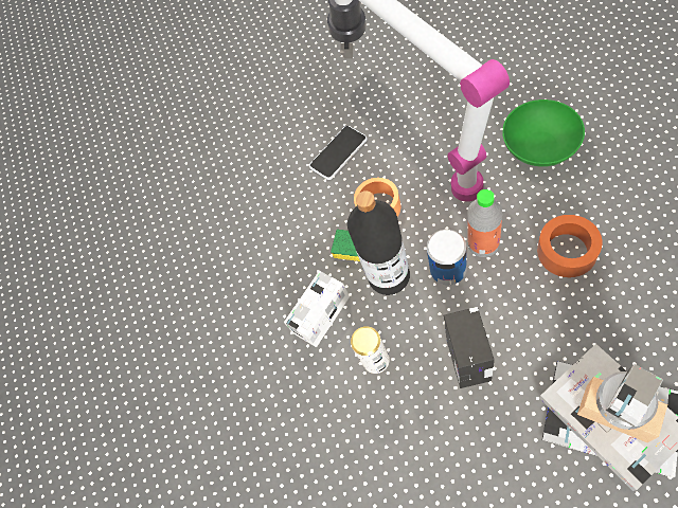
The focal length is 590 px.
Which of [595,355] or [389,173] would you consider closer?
[595,355]

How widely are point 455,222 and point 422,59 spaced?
465 millimetres

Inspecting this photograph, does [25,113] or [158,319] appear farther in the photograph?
[25,113]

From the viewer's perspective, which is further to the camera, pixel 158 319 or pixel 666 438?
pixel 158 319

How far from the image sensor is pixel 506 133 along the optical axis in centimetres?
127.3

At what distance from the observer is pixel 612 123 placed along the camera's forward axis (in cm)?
126.7

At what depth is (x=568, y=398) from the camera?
1.014 metres

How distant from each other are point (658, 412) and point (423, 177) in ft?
2.144

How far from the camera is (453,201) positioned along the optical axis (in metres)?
1.263

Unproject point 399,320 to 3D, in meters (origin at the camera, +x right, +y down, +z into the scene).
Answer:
(0.122, 0.132, 1.173)

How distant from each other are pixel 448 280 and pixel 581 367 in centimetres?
28.8

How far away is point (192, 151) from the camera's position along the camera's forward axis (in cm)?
146.8

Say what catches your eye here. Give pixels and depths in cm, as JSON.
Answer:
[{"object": "bowl", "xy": [543, 132], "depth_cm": 128.7}, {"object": "bottle", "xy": [484, 224], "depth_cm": 107.6}, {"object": "box", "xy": [468, 347], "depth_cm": 97.0}]

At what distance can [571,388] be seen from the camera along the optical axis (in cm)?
101.9

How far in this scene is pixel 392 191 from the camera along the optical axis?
4.133 feet

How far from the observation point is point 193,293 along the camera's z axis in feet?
4.244

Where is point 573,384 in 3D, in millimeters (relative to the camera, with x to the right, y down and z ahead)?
(410, 229, 1022)

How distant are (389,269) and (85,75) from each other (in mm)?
1118
